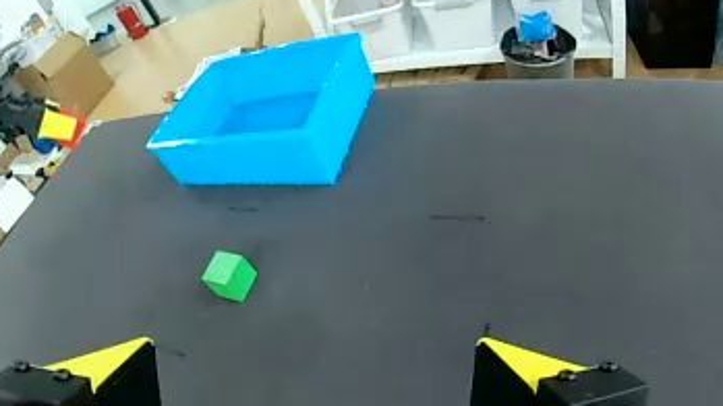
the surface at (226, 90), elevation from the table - 3 cm
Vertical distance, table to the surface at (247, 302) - 0 cm
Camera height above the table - 28 cm
